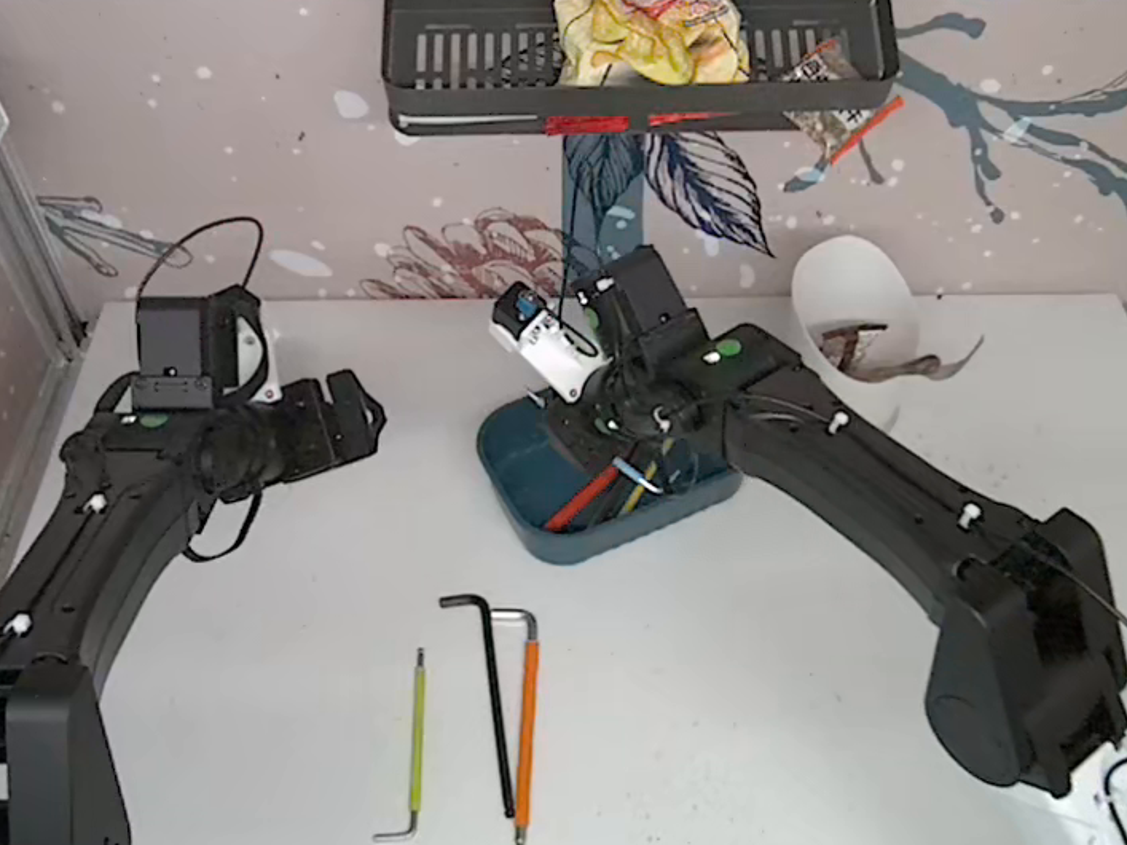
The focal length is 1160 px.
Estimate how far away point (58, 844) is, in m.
0.467
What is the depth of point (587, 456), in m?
0.874
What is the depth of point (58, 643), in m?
0.503
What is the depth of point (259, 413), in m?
0.802
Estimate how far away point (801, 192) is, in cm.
118.9
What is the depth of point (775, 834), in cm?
88.5
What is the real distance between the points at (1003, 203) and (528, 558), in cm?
62.6
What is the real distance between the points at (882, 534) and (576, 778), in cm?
39.5
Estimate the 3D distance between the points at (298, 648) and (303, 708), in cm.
5.4
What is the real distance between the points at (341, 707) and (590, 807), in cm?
22.2
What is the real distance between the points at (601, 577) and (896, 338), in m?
0.348
